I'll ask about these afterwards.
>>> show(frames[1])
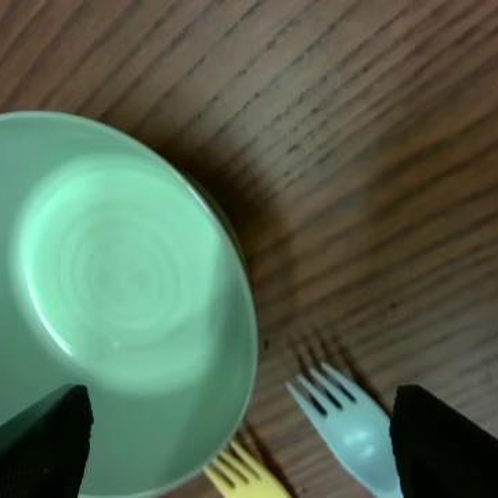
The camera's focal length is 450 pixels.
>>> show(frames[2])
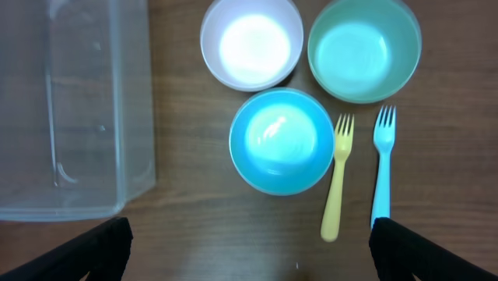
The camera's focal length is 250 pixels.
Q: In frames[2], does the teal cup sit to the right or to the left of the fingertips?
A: Right
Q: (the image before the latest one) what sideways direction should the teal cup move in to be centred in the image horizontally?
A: Right
